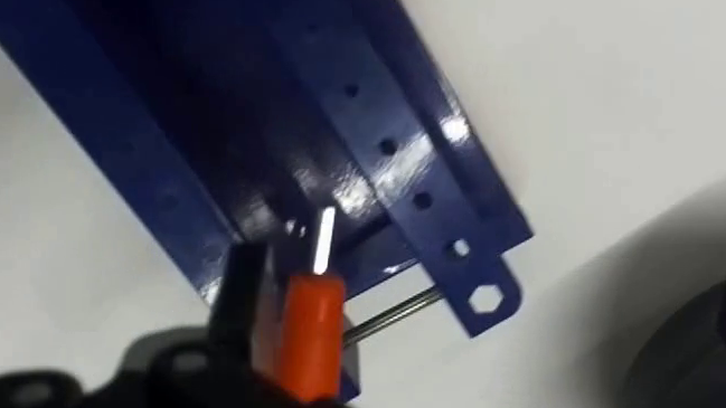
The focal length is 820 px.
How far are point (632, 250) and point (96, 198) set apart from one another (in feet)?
0.74

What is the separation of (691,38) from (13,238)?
10.74 inches

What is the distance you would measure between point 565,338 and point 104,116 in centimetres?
23.0

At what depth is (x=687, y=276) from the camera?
0.36m

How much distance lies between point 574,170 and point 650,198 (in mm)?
37

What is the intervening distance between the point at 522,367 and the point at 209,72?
201 millimetres

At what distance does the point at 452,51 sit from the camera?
0.32m

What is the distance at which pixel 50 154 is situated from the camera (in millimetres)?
305

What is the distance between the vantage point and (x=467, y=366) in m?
0.37

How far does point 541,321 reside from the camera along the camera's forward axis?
368mm

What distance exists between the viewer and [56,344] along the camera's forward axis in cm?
33.0

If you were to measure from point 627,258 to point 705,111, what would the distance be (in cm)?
7.0

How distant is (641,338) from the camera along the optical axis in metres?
0.37

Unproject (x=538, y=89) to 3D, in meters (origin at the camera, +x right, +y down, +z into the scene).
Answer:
(0.070, -0.045, 0.328)

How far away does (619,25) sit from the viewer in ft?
1.05

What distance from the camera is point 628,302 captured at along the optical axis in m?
0.37

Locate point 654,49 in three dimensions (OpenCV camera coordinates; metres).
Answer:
(0.114, -0.060, 0.324)

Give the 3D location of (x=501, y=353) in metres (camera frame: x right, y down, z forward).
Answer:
(0.064, 0.069, 0.372)
